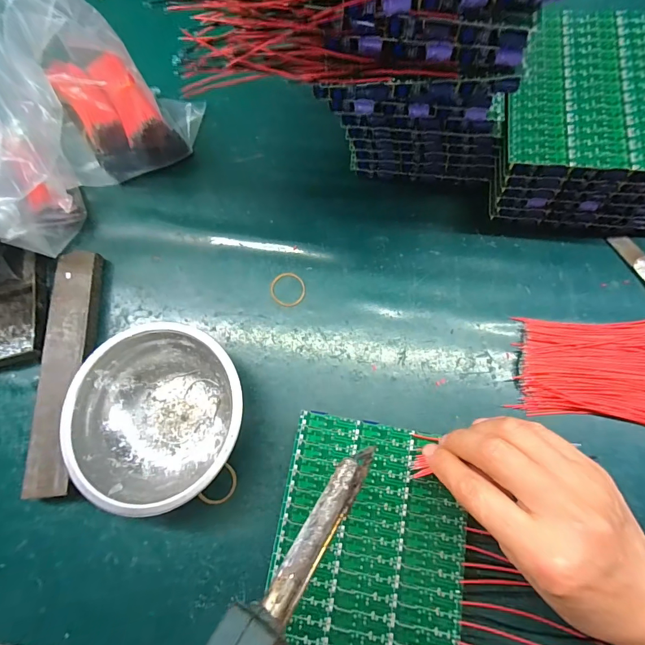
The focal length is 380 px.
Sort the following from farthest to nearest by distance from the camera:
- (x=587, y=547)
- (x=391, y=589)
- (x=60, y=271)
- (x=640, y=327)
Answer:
(x=60, y=271), (x=640, y=327), (x=391, y=589), (x=587, y=547)

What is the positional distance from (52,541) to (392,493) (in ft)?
0.84

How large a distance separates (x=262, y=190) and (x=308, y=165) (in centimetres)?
5.0

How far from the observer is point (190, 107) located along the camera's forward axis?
379 mm

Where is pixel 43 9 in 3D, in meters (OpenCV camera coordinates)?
(-0.176, -0.198, 0.236)

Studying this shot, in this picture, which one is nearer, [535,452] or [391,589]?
[535,452]

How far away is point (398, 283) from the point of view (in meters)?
0.33

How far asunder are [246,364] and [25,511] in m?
0.20

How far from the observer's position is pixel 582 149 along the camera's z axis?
0.26 metres

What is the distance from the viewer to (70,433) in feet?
0.89

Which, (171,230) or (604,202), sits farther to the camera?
(171,230)

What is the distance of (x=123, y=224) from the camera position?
14.26 inches

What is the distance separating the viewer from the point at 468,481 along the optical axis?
0.683ft

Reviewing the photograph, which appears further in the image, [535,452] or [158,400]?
[158,400]

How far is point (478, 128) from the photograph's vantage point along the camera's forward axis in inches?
11.14

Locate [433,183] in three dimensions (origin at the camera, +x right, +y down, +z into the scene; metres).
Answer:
(0.105, -0.132, 0.353)

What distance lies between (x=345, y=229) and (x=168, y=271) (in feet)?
0.54

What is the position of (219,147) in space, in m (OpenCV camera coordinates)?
(-0.104, -0.176, 0.377)

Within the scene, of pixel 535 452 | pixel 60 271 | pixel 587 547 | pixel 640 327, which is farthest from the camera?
pixel 60 271

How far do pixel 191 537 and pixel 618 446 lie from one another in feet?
1.05

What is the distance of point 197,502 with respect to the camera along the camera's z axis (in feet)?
0.93

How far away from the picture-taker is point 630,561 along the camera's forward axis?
18.3cm

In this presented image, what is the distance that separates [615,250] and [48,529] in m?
0.51
